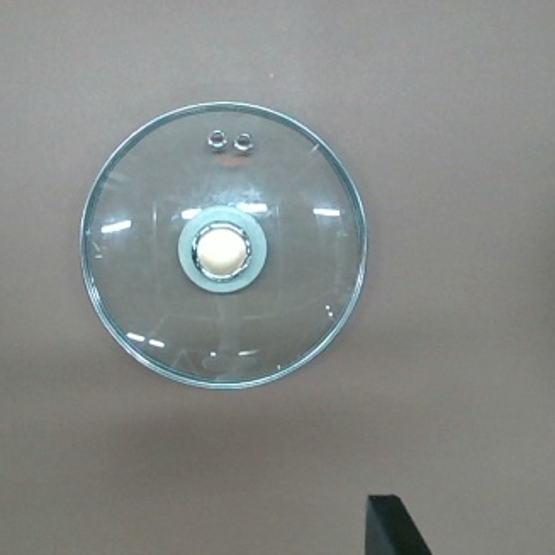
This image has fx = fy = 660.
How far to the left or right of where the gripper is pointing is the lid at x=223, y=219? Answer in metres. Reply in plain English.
About 0.015 meters right.
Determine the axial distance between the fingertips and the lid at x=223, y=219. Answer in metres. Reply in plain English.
That'd be 0.359 meters.
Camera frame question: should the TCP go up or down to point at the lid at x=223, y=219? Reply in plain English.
Direction: up.
